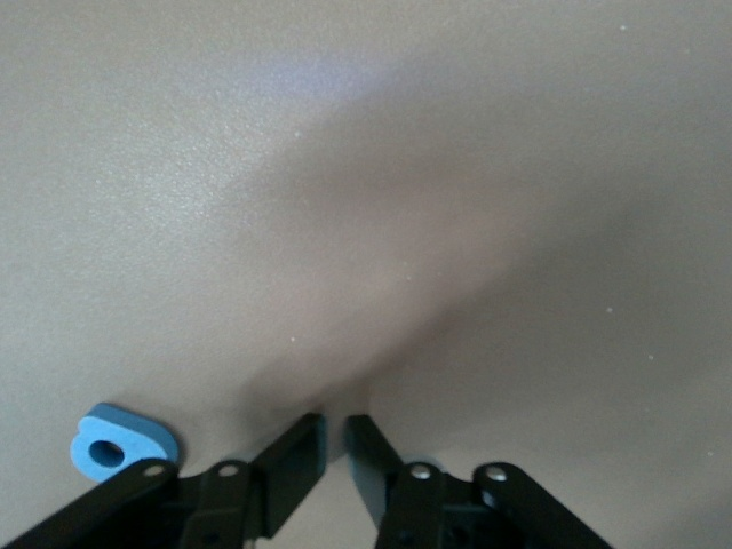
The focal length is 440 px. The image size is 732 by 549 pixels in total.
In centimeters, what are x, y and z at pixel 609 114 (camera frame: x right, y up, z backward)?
(7.1, 4.8, -13.0)

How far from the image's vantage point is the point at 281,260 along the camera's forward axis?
139 millimetres

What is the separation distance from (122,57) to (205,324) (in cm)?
8.2

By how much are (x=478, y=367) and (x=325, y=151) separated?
8.6cm

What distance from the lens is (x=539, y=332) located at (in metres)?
0.14

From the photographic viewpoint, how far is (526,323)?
14.5 cm

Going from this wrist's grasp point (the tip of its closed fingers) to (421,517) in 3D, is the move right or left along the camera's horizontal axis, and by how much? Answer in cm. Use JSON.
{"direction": "right", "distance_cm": 2.2}

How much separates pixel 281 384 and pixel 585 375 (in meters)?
0.10

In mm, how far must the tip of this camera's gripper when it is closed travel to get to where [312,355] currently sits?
39

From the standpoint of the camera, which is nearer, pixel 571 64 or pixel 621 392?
pixel 571 64

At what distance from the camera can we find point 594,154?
0.434ft

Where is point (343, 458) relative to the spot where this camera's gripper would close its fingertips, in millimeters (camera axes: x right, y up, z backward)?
(4, 8, 37)

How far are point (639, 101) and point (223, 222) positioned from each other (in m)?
0.13

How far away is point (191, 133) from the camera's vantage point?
130 millimetres

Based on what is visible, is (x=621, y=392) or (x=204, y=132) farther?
(x=621, y=392)

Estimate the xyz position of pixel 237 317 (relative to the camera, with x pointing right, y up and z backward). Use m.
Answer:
(-0.043, -0.013, -0.143)

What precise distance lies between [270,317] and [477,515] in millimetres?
82

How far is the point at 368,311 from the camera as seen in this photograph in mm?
143

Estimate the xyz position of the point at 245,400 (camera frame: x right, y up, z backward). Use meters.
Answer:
(-0.042, -0.042, -0.150)

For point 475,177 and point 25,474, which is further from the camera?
point 25,474

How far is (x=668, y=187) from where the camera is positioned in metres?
0.14

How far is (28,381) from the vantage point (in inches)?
5.82

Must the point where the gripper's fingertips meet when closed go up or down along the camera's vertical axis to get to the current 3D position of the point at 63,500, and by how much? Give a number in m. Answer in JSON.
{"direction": "down", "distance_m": 0.021}

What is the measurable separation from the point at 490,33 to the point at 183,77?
0.289ft

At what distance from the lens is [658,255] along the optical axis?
14.0 centimetres
